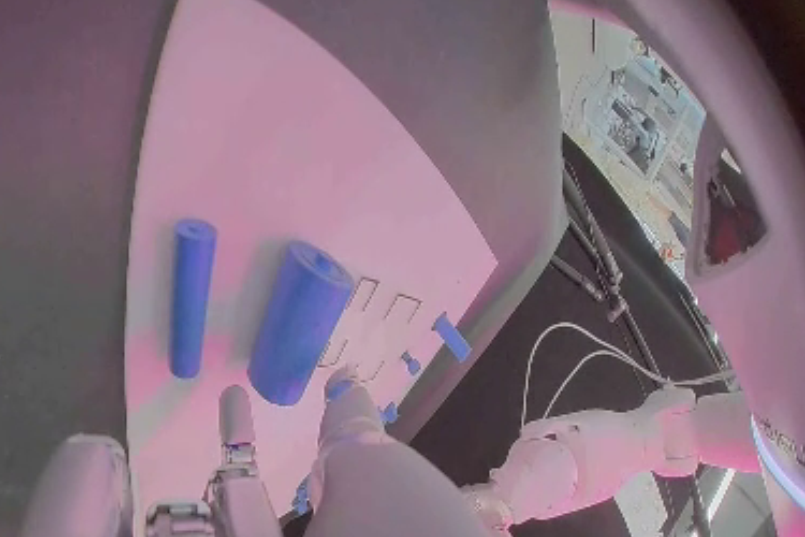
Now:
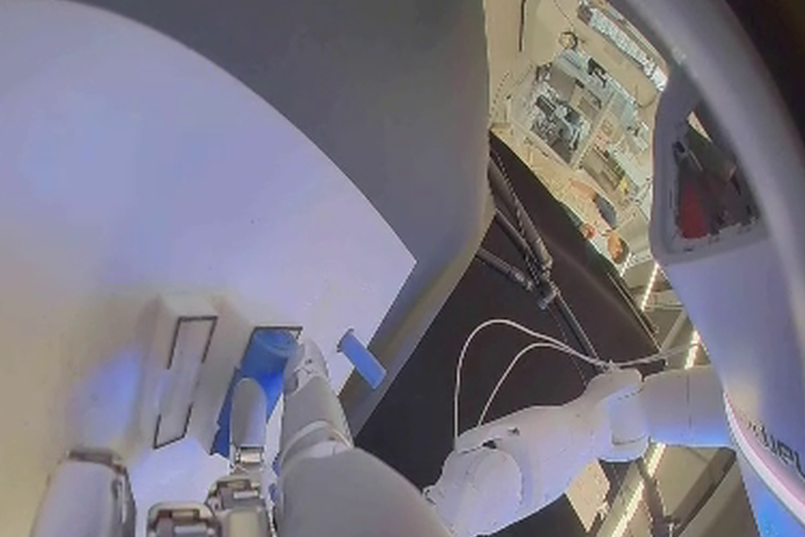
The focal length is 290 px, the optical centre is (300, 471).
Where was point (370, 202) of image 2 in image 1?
[470, 210]
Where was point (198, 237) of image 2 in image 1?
[375, 219]
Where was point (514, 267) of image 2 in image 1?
[585, 277]
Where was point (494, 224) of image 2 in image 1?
[568, 233]
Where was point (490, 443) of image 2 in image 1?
[552, 436]
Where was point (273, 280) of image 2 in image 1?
[405, 257]
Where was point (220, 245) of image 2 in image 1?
[384, 227]
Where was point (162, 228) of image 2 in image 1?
[360, 209]
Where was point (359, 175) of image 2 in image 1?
[465, 191]
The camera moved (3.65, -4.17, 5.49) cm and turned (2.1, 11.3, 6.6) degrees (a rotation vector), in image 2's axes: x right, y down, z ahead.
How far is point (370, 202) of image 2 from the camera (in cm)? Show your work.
Same point in image 1: (470, 210)
Lens distortion: too large to triangulate
Depth ≈ 14.2 cm
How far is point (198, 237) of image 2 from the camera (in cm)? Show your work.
Same point in image 1: (375, 219)
Lens distortion: too large to triangulate
Depth ≈ 8.4 cm
